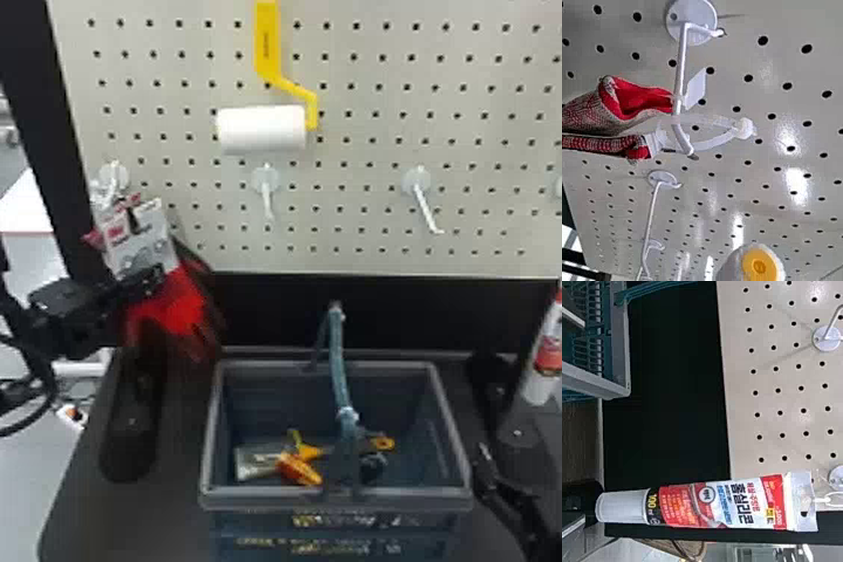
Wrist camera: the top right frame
(1) What's the camera's distance to the white hook at (681,70)?
A: 14 cm B: 30 cm
Solution: A
(2) From the camera, how far is the spot at pixel (670,217)?
A: 97 cm B: 58 cm C: 161 cm D: 35 cm
Solution: D
(3) At what distance from the camera does the spot at pixel (784,191) appear?
A: 18 cm B: 29 cm C: 47 cm
Solution: B
